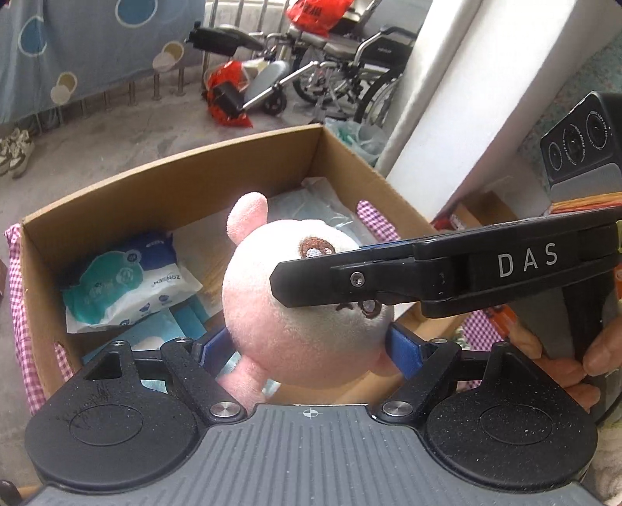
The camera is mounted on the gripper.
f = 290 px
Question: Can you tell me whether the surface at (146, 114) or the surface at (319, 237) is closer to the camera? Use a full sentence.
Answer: Of the surface at (319, 237) and the surface at (146, 114), the one nearer the lens is the surface at (319, 237).

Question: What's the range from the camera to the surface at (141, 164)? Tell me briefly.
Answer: The camera depth at the surface at (141, 164) is 0.988 m.

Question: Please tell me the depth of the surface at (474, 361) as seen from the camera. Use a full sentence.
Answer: As far as I can tell, the surface at (474, 361) is 0.078 m from the camera.

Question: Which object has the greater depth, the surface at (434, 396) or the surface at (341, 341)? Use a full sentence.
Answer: When the surface at (434, 396) and the surface at (341, 341) are compared by camera distance, the farther is the surface at (341, 341).

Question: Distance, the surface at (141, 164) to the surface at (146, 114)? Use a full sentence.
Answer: The real-world distance between the surface at (141, 164) and the surface at (146, 114) is approximately 0.421 m.

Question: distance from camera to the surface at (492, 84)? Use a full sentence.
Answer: From where the picture was taken, the surface at (492, 84) is about 0.652 m away.

